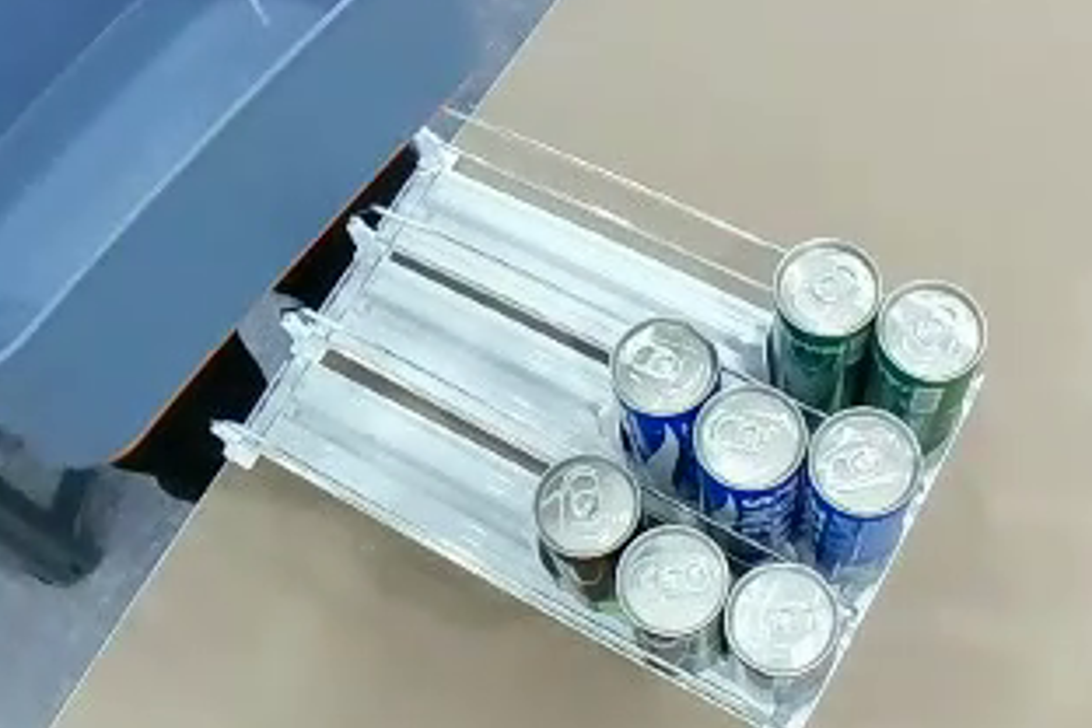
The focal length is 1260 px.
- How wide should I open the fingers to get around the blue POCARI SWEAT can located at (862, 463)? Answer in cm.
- 5.0 centimetres
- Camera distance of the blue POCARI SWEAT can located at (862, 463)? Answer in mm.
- 546 millimetres
